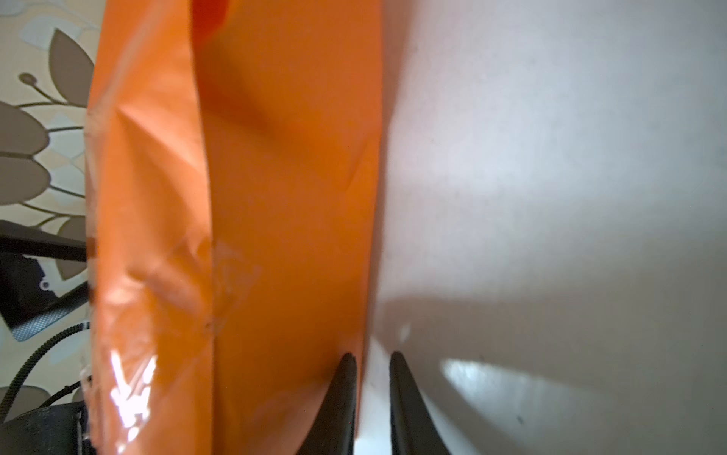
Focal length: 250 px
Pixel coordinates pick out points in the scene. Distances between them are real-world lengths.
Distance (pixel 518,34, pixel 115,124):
10.9 centimeters
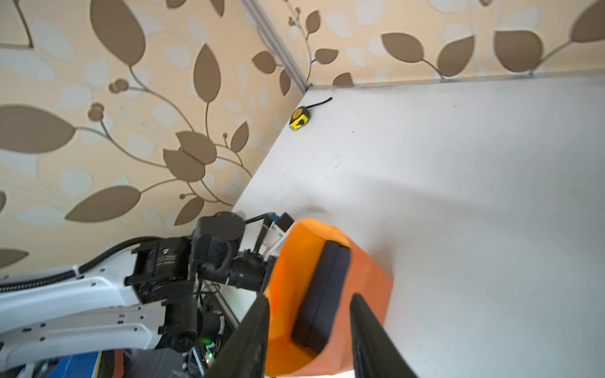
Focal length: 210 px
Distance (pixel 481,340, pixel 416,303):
8.4 centimeters
